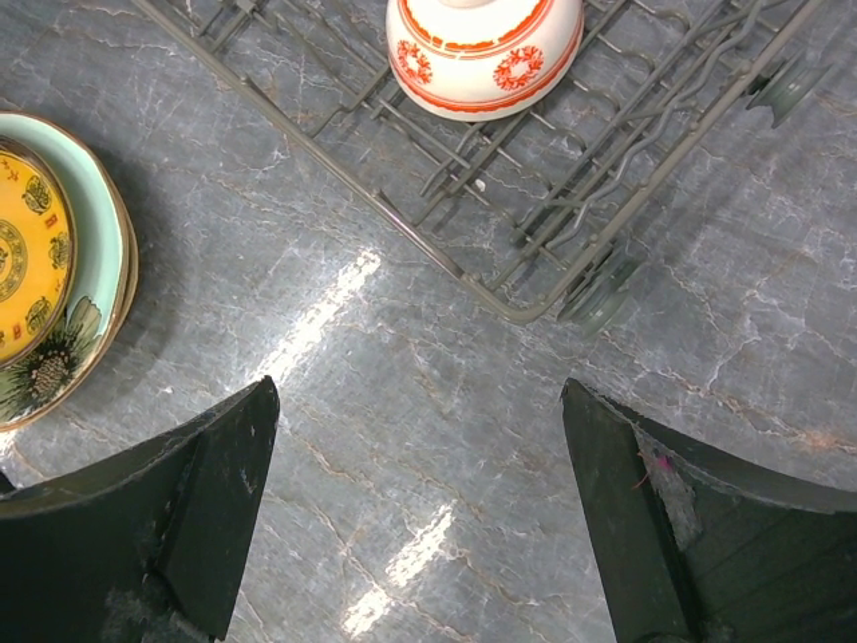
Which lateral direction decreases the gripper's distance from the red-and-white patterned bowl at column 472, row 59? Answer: Right
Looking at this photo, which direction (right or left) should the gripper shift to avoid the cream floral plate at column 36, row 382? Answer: Right
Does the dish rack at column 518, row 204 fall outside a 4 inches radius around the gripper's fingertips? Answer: Yes
